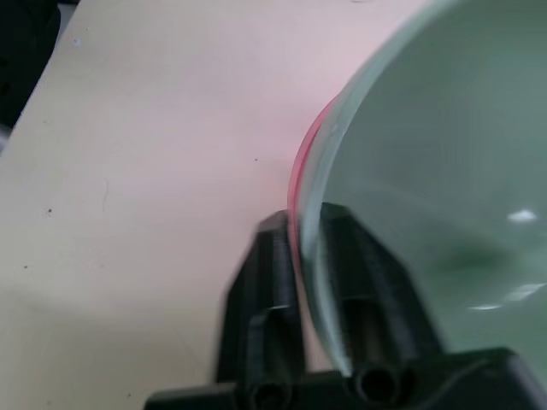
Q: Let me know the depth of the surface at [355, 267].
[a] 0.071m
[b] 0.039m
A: [a]
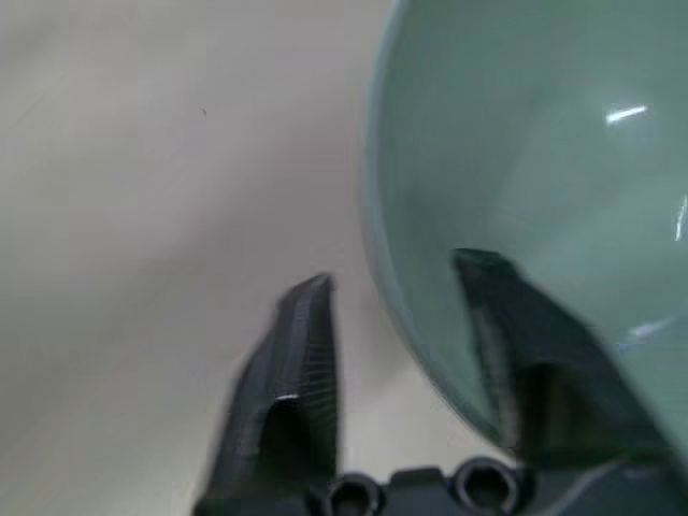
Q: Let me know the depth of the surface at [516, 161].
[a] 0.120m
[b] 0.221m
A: [a]
